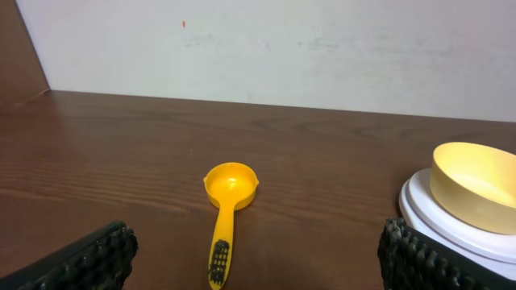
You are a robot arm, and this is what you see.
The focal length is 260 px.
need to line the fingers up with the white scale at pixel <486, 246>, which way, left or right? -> right
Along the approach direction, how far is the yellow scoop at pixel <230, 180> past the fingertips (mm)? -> 224 millimetres
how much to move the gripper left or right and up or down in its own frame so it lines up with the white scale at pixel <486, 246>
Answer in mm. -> 220 millimetres right / 127 millimetres down
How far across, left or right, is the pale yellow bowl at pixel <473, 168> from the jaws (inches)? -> 10.5 inches right
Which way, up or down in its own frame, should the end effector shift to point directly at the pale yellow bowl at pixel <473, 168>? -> down
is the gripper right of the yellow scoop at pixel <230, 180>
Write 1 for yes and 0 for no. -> 1
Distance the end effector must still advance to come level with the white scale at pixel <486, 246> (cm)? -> 11.2 centimetres
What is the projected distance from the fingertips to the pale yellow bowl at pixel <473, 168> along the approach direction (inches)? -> 8.2 inches
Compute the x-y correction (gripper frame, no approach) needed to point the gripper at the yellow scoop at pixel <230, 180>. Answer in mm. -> 40 millimetres left / 124 millimetres down
